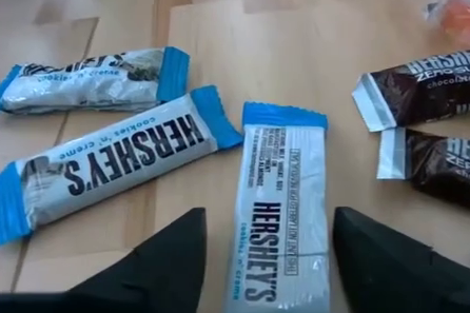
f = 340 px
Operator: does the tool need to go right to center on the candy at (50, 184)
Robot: No.
